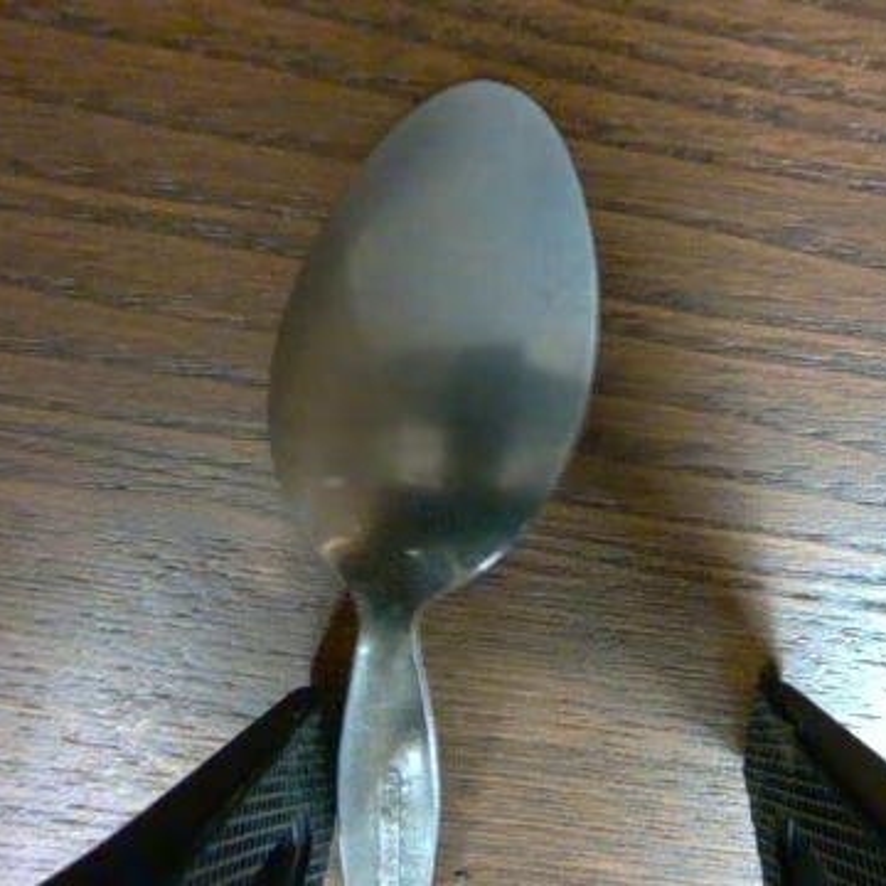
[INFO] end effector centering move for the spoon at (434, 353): Left 1.0 centimeters, then up 4.7 centimeters.
